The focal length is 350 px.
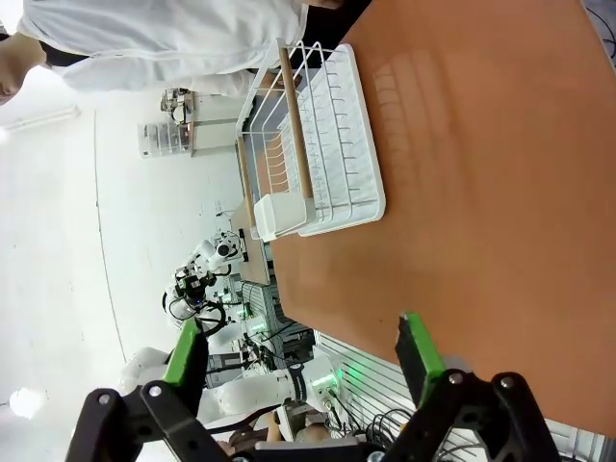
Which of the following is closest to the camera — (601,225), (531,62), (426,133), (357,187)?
(601,225)

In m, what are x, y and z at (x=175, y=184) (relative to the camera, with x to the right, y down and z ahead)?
(-1.973, -0.794, 4.881)

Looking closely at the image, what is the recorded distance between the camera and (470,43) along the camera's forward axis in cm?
32.9

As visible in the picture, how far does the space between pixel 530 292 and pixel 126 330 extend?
500.2cm

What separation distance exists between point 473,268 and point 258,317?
2056mm

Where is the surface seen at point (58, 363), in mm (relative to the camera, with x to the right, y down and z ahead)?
(-3517, 1763, 3772)

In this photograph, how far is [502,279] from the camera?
349 millimetres

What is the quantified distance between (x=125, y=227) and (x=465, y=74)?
4.995 meters

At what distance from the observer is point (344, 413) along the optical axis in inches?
39.89

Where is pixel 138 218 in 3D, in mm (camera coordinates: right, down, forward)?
(-2443, -284, 4587)

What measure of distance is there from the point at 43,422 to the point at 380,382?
17.576 ft

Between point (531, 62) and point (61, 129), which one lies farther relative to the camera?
point (61, 129)

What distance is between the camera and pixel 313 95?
29.24 inches

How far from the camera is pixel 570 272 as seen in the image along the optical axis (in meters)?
0.265

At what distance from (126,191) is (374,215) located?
4.912 m

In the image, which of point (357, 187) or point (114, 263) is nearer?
point (357, 187)

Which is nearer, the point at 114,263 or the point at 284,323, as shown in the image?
the point at 284,323

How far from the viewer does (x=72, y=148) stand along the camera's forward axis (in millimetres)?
4301

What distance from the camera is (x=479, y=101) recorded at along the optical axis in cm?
34.1

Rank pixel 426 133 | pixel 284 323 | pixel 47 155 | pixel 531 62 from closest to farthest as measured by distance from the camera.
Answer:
pixel 531 62 → pixel 426 133 → pixel 284 323 → pixel 47 155

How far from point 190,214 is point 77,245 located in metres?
1.755

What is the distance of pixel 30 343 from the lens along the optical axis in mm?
3638

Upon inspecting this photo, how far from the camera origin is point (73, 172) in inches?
168.29
